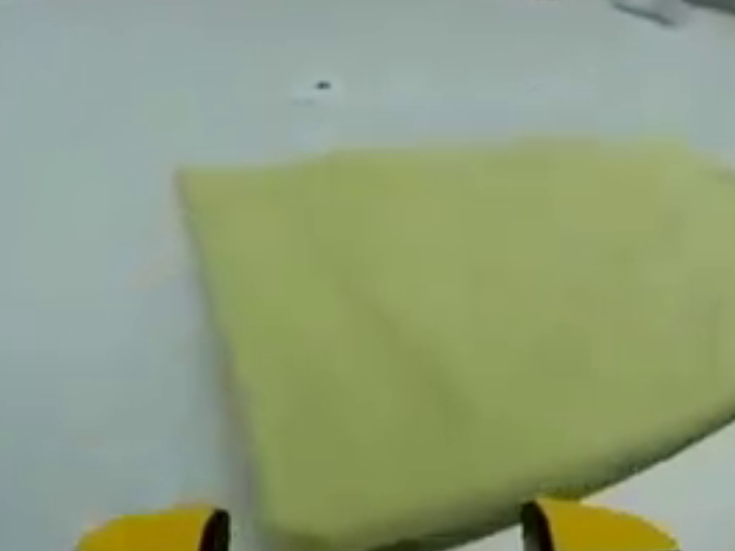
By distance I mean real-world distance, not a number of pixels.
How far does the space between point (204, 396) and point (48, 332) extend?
7.3 centimetres

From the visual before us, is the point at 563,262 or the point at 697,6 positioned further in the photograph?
the point at 697,6

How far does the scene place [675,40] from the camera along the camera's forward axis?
30.06 inches

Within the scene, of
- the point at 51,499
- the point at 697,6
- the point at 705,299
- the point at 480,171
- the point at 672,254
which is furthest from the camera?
the point at 697,6

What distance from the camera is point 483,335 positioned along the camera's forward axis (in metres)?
0.219

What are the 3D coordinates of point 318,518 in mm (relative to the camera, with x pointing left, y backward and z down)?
(13, -149, 65)

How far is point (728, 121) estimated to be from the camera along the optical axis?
481mm

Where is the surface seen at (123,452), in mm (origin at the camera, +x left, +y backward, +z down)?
(77, -169, 56)

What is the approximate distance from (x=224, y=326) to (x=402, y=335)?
0.215ft

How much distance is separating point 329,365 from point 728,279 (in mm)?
204

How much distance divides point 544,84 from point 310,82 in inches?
8.11

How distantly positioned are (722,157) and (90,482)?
0.468 meters

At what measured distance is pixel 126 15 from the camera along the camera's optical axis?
0.601 m

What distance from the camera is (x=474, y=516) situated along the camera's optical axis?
0.159 m

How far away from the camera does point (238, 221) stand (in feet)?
0.892

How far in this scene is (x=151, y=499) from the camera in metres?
0.158

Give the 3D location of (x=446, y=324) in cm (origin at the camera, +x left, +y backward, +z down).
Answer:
(-3.0, -22.1, 1.8)

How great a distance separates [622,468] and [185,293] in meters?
0.177

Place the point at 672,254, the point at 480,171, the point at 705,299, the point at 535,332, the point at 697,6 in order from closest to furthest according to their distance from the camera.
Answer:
the point at 535,332
the point at 705,299
the point at 672,254
the point at 480,171
the point at 697,6

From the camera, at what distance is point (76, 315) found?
0.215 meters

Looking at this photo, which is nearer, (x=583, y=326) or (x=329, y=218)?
(x=583, y=326)

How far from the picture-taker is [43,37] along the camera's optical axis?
53.1cm

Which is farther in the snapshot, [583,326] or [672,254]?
[672,254]
